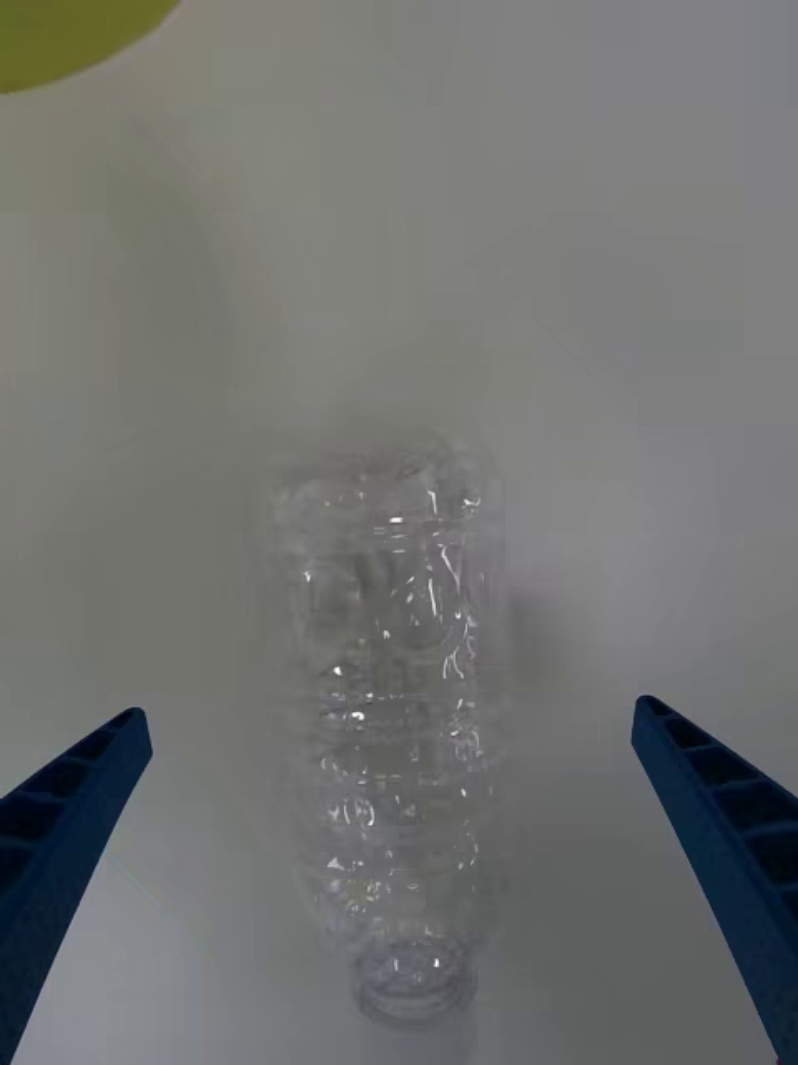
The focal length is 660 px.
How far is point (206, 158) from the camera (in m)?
0.190
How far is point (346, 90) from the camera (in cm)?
18.8
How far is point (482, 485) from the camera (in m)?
0.191
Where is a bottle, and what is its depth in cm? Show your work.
Pixel: (394, 596)
Edge pixels: (384, 447), (417, 1025)
Apparent size = sqrt((417 - 384)^2 + (1025 - 447)^2) = 579 px
Actual size ≈ 17.7 cm
Depth = focal length * actual size / apparent size = 660 * 17.7 / 579 = 20.2 cm
